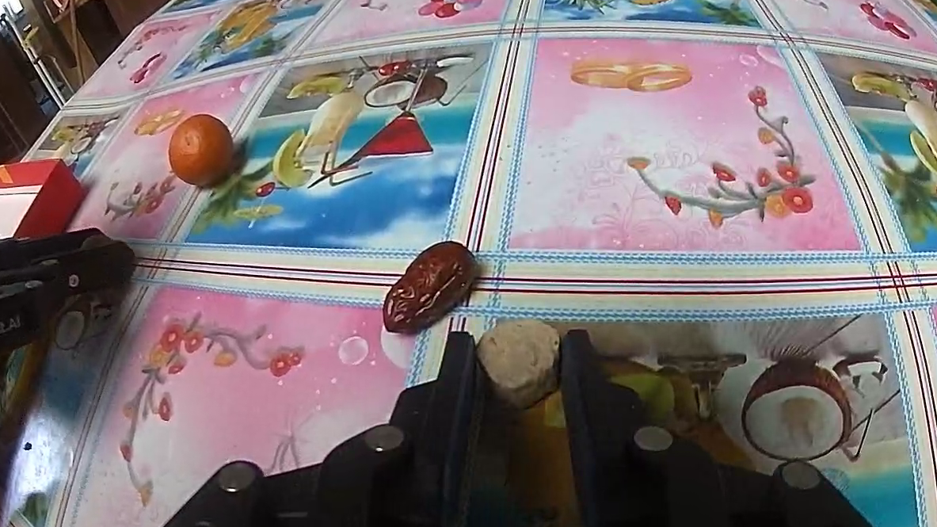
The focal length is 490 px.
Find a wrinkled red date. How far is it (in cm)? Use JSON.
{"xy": [429, 295], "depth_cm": 13.6}
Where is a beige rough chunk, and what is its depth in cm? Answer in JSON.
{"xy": [520, 365], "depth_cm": 11.8}
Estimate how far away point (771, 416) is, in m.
0.110
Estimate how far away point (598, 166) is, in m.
0.175
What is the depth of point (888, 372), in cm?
10.9
